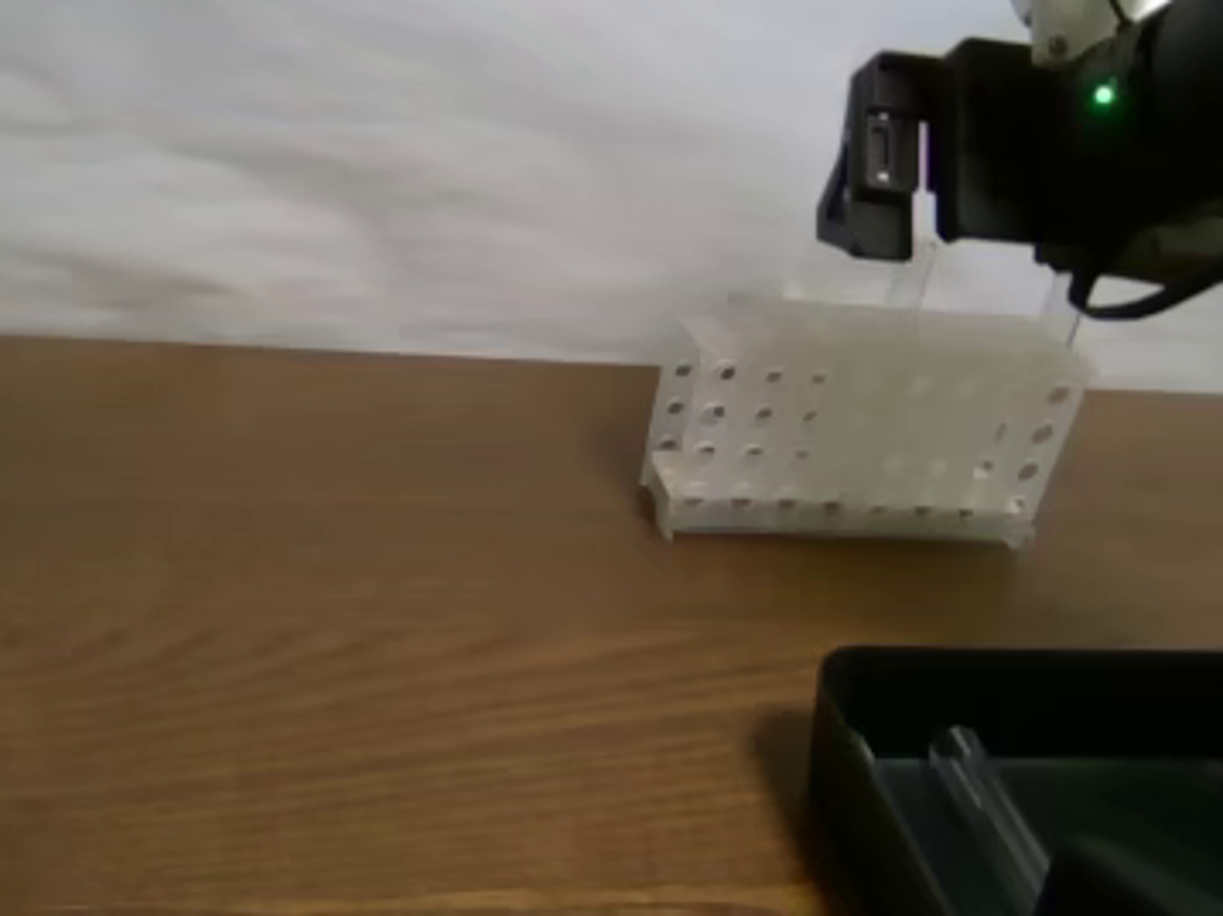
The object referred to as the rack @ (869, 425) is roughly 18 cm long.
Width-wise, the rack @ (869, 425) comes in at 10 cm.
